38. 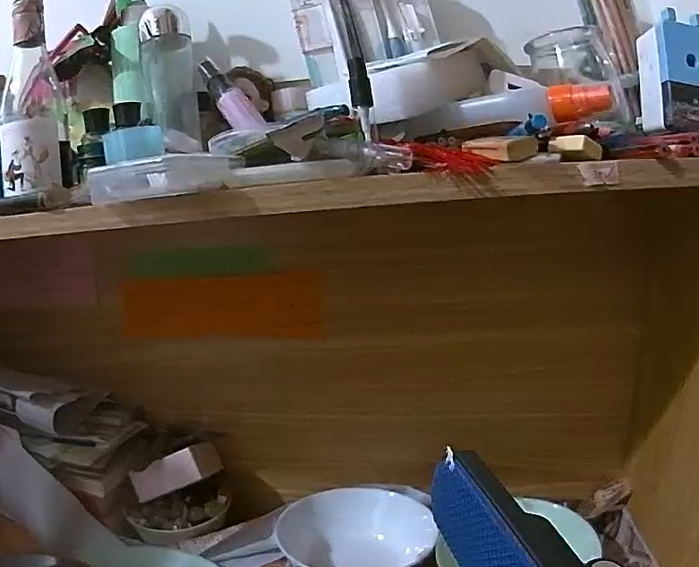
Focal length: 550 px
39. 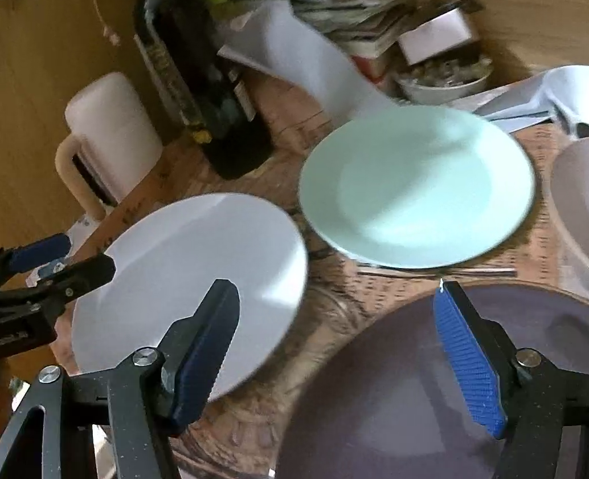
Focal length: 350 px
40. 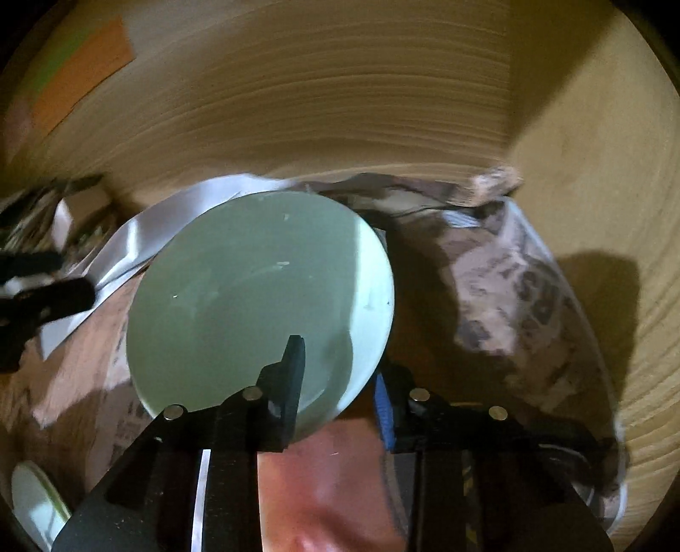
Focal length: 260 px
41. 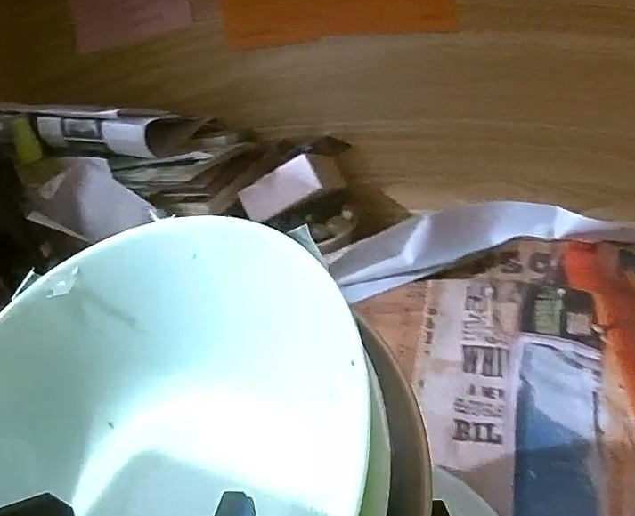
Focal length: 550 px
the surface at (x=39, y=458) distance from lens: 149 mm.
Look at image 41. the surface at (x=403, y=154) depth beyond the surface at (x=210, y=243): 334 mm.
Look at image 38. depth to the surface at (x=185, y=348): 521 mm.
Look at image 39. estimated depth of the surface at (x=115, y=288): 275 mm.
